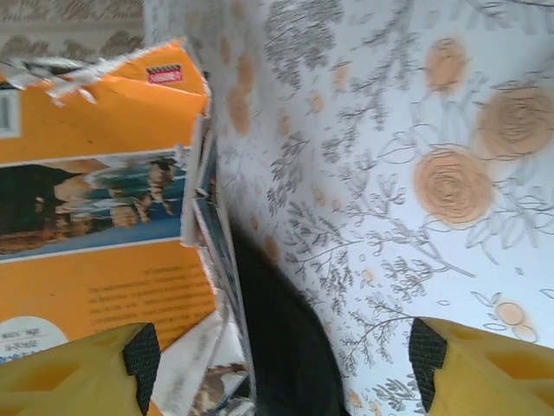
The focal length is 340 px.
How far off is pixel (181, 355) from whoever took this picture in centimeters? Roughly is fine. Number only.
18
How far off is pixel (138, 30) from whoever took this picture in centimeters? Roughly is fine. Number only.
54
How far off is pixel (74, 325) from whoever took this picture in centimeters? Roughly is fine. Number only.
18
How far off is pixel (270, 133) from whoever took this picture in centimeters? Roughly is fine. Number only.
29
How far off is pixel (93, 93) from whoever took this picture in centimeters? Roughly is fine. Number only.
20
How far off is pixel (349, 274) from whoever took this picture in centimeters? Roughly is fine. Number only.
26
